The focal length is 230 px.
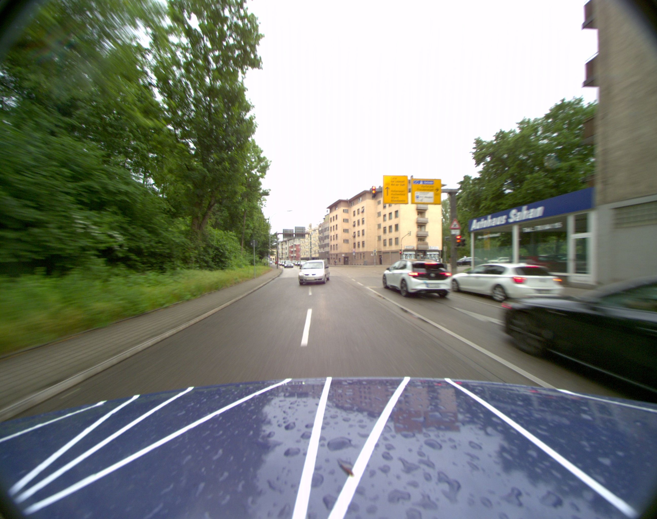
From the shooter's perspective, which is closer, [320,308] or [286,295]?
[320,308]

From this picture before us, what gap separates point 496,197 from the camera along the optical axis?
25578mm

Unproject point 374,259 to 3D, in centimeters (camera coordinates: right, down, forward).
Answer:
(1084, -56, 5616)

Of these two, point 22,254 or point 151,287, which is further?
point 151,287

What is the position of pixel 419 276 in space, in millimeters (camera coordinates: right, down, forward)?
(3315, 546, 8573)

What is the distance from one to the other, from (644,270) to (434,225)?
1748 inches

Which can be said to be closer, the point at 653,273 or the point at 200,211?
the point at 653,273

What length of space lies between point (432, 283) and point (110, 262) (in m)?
15.1

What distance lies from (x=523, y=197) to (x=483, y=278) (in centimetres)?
1538

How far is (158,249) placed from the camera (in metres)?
12.2

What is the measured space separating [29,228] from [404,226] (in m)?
48.2

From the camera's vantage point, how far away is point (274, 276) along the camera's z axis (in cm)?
2195

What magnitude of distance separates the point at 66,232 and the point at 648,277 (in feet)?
65.7

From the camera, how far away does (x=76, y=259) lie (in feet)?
24.7

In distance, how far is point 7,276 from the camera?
6400 millimetres

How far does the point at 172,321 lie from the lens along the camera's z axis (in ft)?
20.9

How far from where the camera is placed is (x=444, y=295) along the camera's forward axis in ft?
27.8

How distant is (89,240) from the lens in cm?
794

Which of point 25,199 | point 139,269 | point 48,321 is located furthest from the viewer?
point 139,269

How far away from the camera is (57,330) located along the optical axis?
176 inches

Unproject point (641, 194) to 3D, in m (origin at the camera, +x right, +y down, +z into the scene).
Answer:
(11.45, -2.49, 8.49)

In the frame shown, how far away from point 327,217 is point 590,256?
7052 centimetres

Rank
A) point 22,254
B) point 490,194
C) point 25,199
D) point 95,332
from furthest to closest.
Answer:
point 490,194
point 25,199
point 22,254
point 95,332
